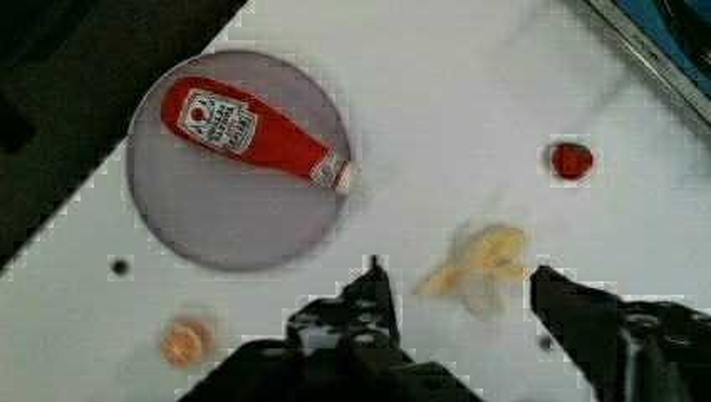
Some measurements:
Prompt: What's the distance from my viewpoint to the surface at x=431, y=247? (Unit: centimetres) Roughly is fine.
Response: 58 cm

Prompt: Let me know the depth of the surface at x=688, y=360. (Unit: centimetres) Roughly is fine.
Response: 10 cm

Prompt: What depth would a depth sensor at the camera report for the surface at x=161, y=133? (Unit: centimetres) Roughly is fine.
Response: 57 cm

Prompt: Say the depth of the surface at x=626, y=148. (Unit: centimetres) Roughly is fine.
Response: 59 cm

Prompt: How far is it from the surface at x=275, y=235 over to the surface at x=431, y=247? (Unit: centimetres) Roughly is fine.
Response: 17 cm

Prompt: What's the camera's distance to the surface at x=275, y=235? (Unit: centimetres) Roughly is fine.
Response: 57 cm

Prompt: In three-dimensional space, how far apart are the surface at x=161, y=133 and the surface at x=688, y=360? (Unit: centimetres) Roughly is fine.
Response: 55 cm

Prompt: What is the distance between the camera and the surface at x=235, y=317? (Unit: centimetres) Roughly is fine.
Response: 57 cm

